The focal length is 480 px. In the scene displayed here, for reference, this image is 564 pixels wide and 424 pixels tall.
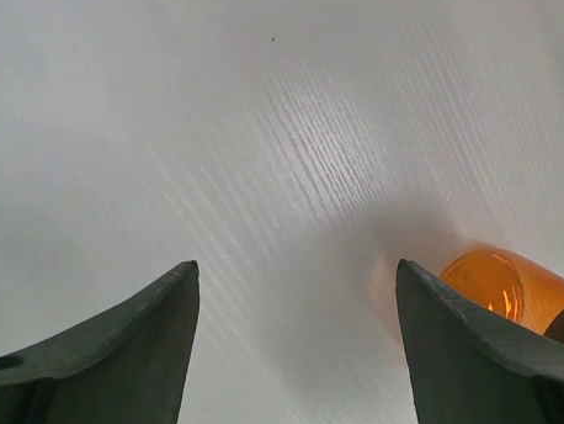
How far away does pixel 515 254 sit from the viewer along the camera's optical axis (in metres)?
0.281

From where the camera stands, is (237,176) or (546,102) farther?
(546,102)

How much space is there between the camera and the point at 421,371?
11.7cm

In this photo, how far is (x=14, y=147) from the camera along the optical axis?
197 millimetres

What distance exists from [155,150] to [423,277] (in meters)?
0.139

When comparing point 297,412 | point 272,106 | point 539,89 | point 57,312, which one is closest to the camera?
point 57,312

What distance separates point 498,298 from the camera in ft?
0.824

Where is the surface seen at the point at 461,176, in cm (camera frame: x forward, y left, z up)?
(27.5, -10.5, 2.1)

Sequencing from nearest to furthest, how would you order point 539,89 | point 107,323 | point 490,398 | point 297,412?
1. point 490,398
2. point 107,323
3. point 297,412
4. point 539,89

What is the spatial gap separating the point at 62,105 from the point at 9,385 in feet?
0.553

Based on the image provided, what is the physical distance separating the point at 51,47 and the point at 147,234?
8.6 cm

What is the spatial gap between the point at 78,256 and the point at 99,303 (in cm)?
2.3

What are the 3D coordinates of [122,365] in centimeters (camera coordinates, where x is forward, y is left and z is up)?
(8.7, 2.9, -2.7)

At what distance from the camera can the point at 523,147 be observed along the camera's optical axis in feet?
0.945

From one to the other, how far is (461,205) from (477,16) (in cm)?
10.8

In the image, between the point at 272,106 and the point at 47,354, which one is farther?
the point at 272,106

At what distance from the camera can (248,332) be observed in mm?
241

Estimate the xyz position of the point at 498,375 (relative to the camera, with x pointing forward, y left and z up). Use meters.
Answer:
(0.071, -0.033, -0.025)

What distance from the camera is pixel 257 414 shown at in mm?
249

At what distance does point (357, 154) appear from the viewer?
9.83 inches

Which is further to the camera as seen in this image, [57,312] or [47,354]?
[57,312]

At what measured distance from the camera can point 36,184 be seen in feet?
0.661

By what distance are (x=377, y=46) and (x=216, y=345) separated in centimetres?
17.3
